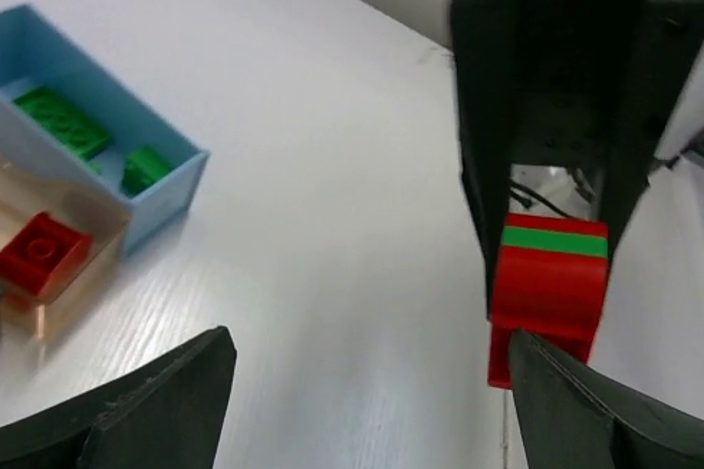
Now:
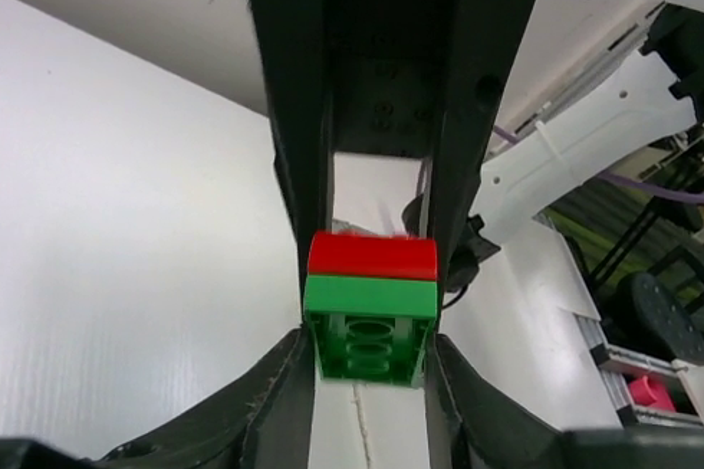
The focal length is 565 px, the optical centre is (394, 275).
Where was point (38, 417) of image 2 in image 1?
[259, 226]
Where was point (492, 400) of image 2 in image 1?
on the gripper
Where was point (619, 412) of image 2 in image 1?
out of view
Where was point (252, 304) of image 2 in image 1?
[427, 196]
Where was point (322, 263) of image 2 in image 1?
moved
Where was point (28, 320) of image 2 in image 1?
[263, 165]
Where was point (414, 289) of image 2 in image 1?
moved
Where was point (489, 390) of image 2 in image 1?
on the gripper
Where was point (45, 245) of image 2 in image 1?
[282, 121]
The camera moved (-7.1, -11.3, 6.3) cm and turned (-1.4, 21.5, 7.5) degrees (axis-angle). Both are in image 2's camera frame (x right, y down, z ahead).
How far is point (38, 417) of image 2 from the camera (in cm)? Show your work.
Match in image 1: (259, 226)
Lens distortion: small
Corrected for the turn = (259, 226) rotated by (1.4, -21.5, -7.5) degrees = (-9, 239)
Parallax in y = 239 - 417 = -178 px
Pixels from centre = 239 - 275 = -36 px
Depth = (focal length * move down - pixels from centre * move ahead) / parallax = (565 * (-11.3) - (-36) * 6.3) / (-178) = (-6384.5 - (-226.8)) / (-178) = -6157.7 / (-178) = 34.6 cm
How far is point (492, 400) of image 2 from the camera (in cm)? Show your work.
Match in image 1: it moves with the camera, so can't triangulate
Depth: about 9.6 cm
